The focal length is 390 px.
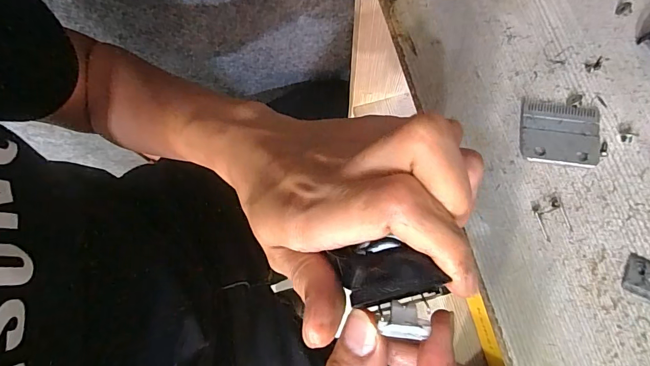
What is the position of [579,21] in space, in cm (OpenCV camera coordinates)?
(17.2, -10.9, 26.3)

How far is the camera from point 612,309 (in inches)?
8.63

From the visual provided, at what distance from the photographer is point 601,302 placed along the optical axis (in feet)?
0.724

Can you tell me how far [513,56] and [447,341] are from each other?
0.200m

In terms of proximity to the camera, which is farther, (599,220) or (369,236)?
(599,220)

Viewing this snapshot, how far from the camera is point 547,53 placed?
0.848 feet

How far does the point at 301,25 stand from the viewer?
23.01 inches

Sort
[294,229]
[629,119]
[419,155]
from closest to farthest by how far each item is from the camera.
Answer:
[419,155], [294,229], [629,119]

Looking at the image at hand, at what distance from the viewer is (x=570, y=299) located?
0.222 metres

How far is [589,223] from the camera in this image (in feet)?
0.759

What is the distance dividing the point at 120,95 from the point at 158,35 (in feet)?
0.799

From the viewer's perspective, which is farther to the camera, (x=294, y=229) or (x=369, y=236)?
(x=294, y=229)

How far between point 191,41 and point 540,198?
487 mm

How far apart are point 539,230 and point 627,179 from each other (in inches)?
2.51

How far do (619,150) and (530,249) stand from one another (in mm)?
85

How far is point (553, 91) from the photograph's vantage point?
253 millimetres

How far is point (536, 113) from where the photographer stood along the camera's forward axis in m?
0.246

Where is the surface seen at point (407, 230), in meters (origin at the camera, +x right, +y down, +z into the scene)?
(0.029, 0.017, 0.135)

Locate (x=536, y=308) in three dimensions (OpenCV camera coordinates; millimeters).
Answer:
(121, 71, 222)

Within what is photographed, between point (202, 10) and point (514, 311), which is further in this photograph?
point (202, 10)

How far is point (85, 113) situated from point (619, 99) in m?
0.421

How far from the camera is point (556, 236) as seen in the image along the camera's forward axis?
0.755ft

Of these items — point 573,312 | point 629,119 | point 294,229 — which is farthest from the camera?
point 629,119
